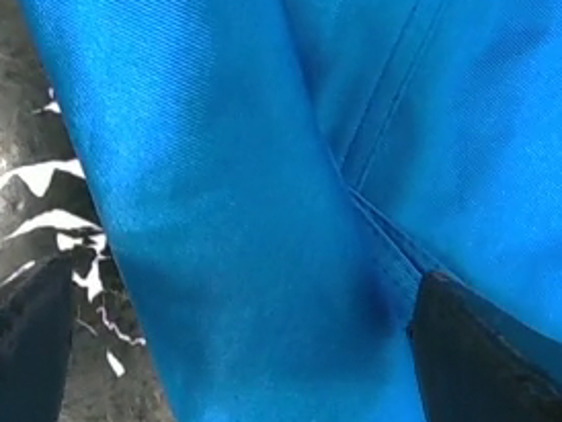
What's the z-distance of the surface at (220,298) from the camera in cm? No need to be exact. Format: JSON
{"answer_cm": 15}
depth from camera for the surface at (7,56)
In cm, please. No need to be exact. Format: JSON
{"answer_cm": 16}
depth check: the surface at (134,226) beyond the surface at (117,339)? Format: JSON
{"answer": false}
